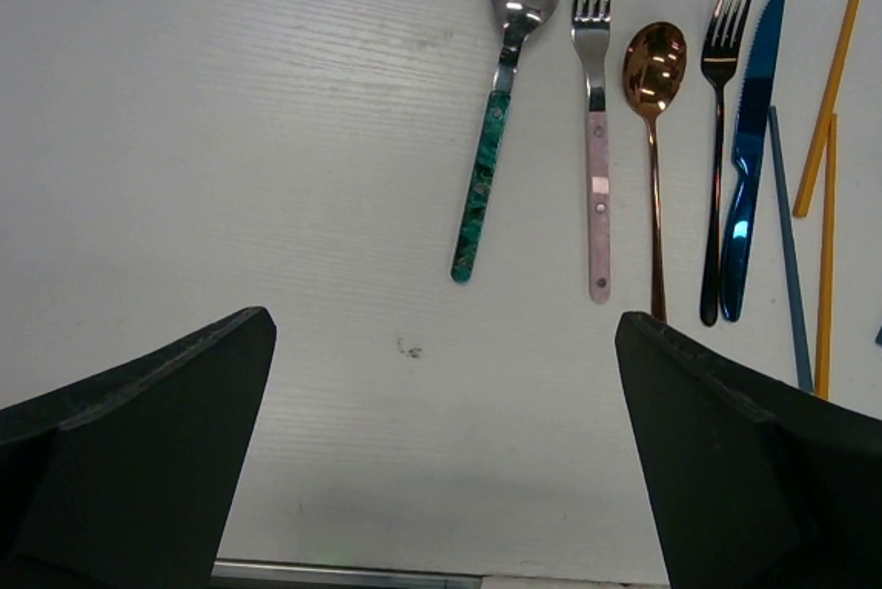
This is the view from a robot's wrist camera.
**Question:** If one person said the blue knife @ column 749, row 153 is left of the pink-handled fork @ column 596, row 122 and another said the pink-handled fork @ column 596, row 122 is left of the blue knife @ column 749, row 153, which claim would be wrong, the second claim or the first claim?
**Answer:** the first claim

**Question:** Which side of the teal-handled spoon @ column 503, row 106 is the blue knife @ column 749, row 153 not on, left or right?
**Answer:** left

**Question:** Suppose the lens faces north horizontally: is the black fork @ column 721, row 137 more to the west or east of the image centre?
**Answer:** east

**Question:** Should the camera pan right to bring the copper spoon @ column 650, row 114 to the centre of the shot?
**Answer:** yes

